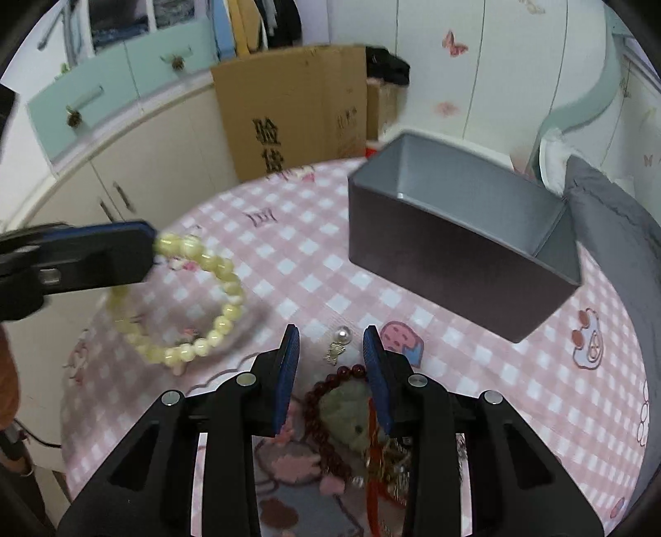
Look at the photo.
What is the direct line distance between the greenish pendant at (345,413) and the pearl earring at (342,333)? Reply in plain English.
The direct distance between the greenish pendant at (345,413) and the pearl earring at (342,333) works out to 0.049 m.
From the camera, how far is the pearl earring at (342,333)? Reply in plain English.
From the viewpoint of this photo, the pearl earring at (342,333) is 0.149 m away.
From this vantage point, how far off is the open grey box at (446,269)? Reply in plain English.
In camera coordinates, the open grey box at (446,269) has a depth of 0.131 m.
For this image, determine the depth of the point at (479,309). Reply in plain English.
The point at (479,309) has a depth from the camera of 0.135 m.
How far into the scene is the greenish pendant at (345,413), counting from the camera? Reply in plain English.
From where the picture was taken, the greenish pendant at (345,413) is about 0.114 m away.
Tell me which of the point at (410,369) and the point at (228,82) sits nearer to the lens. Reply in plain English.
Of the point at (410,369) and the point at (228,82), the one in front from the camera's view is the point at (410,369).
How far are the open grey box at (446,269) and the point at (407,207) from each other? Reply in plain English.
Measured in 3D, the distance from the open grey box at (446,269) to the point at (407,207) is 0.041 m.
